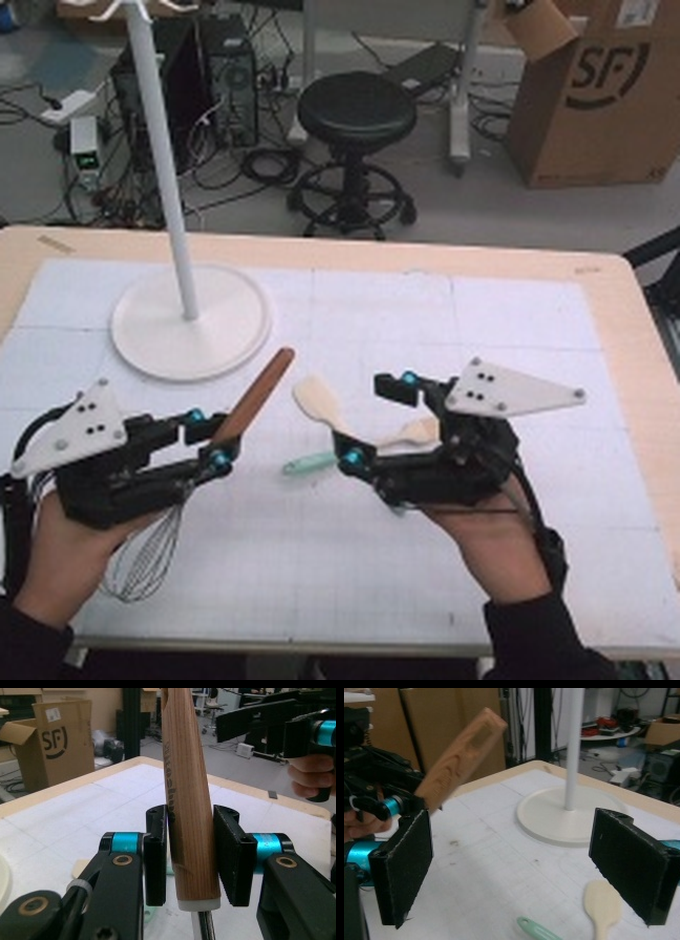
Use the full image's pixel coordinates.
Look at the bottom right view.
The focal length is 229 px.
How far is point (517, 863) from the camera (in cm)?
35.8
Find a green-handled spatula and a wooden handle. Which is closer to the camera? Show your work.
Green-handled spatula: at (537, 929), depth ≈ 24.5 cm
Wooden handle: at (462, 753), depth ≈ 15.3 cm
Compare the depths: 15.3 < 24.5
Closer to the camera: wooden handle
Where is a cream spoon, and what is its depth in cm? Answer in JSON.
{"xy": [602, 903], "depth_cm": 27.9}
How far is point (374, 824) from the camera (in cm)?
24.9
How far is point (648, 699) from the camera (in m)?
2.788
